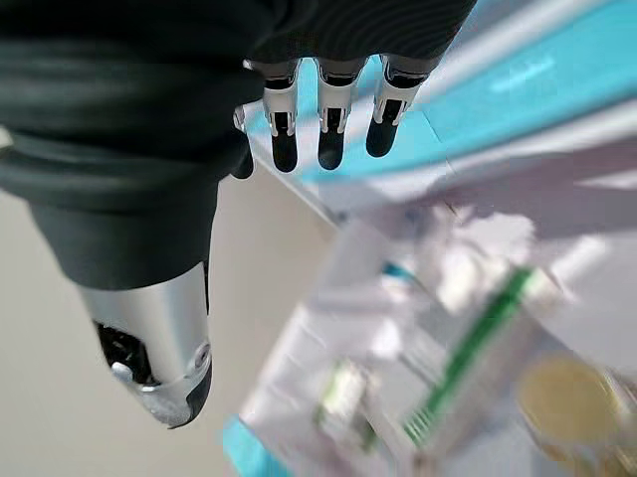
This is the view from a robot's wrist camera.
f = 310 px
which farther pixel column 501, row 351 or pixel column 388, row 424	Pixel column 388, row 424
Euclidean pixel column 69, row 118–pixel column 267, row 430	28.7 cm
pixel column 307, row 417 camera distance	28.2 cm
